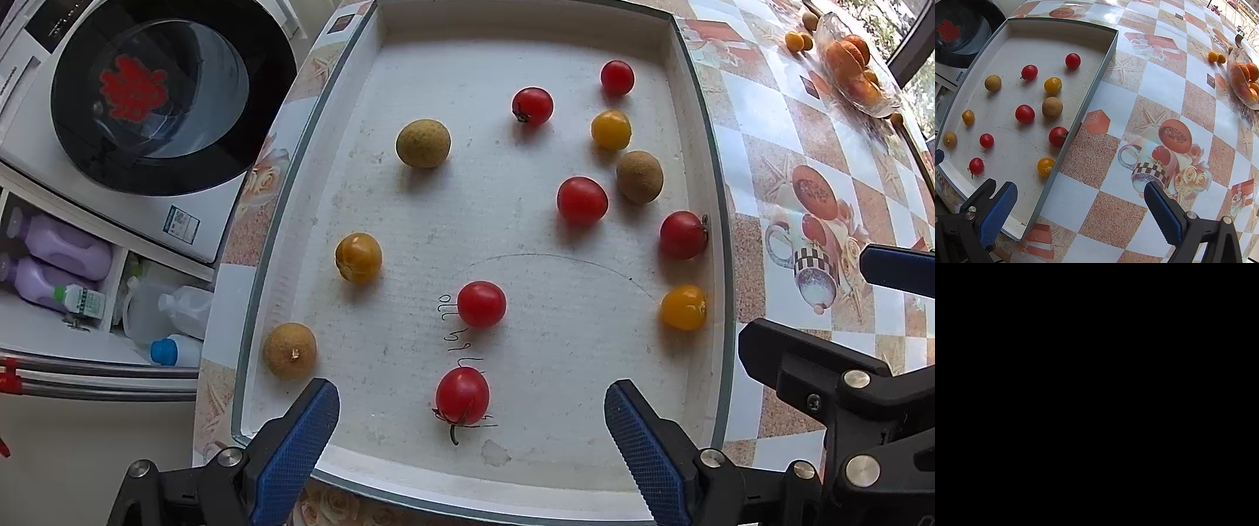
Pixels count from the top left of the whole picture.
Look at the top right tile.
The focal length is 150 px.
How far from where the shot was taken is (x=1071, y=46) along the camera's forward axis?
203 millimetres

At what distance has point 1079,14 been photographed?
22.7cm

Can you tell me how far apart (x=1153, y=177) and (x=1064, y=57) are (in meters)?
0.200

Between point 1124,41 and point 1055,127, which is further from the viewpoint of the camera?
point 1124,41

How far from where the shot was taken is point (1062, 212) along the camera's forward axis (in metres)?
0.158

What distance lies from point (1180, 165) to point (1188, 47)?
0.210 meters

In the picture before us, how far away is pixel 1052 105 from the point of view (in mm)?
161

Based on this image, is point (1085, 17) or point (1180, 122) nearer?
point (1180, 122)

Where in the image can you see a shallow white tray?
(1096, 75)

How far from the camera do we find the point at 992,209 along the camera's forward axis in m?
0.060

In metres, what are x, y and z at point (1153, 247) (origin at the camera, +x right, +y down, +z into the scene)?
(0.080, 0.149, 0.146)

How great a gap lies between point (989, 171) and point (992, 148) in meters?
0.033

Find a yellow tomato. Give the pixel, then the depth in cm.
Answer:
[1045,167], 14.8 cm

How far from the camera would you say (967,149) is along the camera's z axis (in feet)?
0.551

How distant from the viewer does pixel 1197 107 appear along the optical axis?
7.31 inches

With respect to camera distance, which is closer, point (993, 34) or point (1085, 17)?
point (993, 34)

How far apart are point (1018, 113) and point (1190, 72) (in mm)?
259

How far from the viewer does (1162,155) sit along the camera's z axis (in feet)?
0.565

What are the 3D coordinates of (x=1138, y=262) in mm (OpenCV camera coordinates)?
(63, 173, 140)
